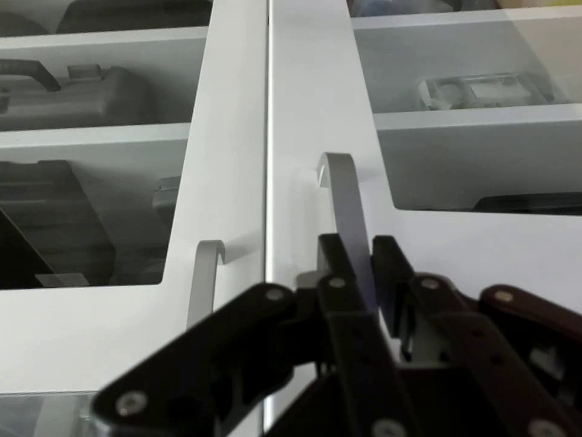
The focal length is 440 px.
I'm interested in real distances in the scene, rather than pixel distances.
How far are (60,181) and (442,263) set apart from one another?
0.393m

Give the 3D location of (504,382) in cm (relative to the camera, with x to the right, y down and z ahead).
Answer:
(3.9, 3.0, 8.2)

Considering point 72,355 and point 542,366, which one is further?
point 72,355

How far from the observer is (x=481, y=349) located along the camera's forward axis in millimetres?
93

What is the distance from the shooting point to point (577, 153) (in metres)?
0.463

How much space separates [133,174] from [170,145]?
0.198 ft

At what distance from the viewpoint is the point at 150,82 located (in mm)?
616

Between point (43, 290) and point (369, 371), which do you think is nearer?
point (369, 371)

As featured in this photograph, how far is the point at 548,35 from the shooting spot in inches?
23.13

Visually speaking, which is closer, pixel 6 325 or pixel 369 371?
pixel 369 371

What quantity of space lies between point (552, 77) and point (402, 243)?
0.563 metres

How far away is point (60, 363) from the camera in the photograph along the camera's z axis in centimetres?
23.1

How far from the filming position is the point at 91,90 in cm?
55.8

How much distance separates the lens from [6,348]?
0.237 m

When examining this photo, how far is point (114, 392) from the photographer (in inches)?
3.32

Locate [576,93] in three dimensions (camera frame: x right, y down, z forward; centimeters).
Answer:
(39.1, -17.1, 62.1)

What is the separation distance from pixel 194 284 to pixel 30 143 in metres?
0.311

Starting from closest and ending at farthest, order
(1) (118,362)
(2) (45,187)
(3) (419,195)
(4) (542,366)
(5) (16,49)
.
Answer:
(4) (542,366), (1) (118,362), (2) (45,187), (3) (419,195), (5) (16,49)

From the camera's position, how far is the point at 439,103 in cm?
62.1

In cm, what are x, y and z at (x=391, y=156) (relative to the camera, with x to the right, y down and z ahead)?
(10.4, -6.4, 46.4)

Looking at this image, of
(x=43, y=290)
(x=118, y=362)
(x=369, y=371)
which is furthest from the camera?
(x=43, y=290)

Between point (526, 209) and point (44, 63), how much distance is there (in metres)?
0.614

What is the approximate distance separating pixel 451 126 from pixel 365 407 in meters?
0.408
